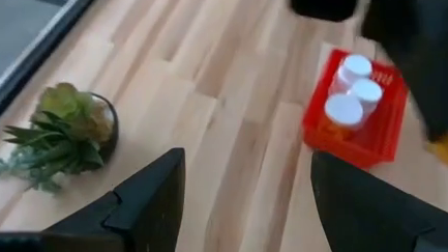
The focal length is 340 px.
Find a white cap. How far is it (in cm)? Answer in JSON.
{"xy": [342, 108], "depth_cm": 41.0}
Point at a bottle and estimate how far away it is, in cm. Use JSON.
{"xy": [355, 70], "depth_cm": 44.2}
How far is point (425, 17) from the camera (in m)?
0.13
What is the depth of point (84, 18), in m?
0.58
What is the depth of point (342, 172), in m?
0.09
